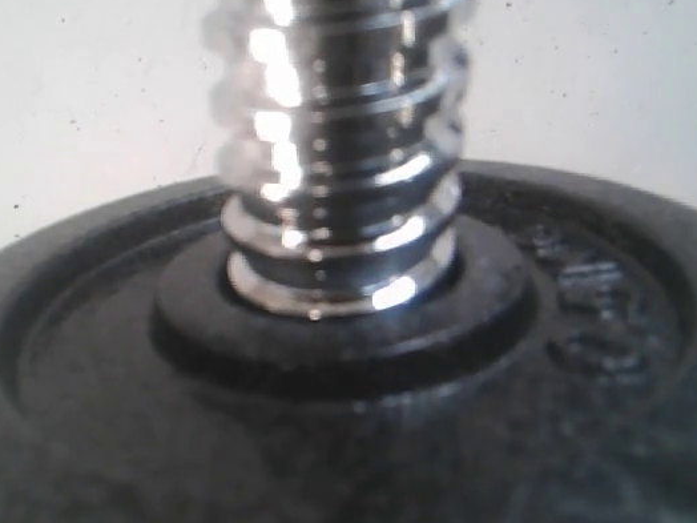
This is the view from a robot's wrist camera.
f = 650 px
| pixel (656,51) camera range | 17.5 centimeters |
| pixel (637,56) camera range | 17.5 centimeters |
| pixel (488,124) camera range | 17.7 centimeters |
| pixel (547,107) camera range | 17.7 centimeters |
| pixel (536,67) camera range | 17.5 centimeters |
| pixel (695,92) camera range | 17.7 centimeters |
